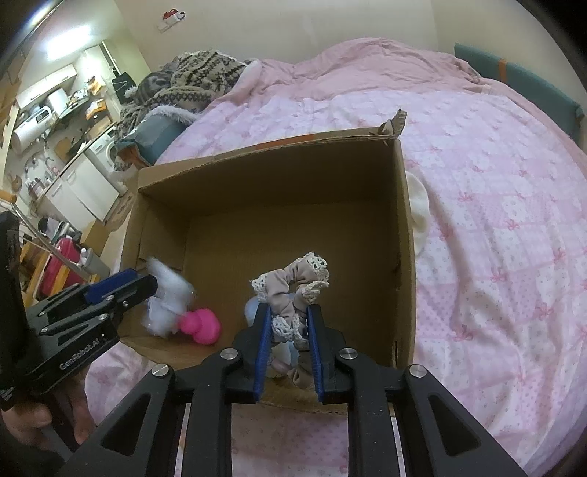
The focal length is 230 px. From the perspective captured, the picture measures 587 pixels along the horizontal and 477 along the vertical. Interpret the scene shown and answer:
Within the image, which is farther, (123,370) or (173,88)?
(173,88)

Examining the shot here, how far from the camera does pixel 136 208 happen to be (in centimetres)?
22.5

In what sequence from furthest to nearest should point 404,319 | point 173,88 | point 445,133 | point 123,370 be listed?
point 173,88 > point 445,133 > point 123,370 > point 404,319

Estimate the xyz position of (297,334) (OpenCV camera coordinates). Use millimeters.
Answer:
(3, 42, 111)

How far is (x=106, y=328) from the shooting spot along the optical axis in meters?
0.097

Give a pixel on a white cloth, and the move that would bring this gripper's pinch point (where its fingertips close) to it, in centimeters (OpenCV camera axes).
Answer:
[418, 209], offset (15.8, -9.2, 11.7)

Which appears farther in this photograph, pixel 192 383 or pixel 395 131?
pixel 395 131

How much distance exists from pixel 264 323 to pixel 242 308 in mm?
164

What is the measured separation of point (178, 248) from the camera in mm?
296

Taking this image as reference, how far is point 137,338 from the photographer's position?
212mm

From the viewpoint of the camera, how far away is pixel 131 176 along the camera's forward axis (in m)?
0.689

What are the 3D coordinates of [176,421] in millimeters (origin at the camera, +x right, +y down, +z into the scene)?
(-37, 54, 51)

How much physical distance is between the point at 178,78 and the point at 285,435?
107.4cm

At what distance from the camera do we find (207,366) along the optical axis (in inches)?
2.69

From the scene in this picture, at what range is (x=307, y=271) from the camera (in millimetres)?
128

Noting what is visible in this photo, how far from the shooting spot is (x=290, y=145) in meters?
0.158

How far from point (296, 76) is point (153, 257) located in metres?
1.291

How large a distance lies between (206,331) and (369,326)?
18.0 cm
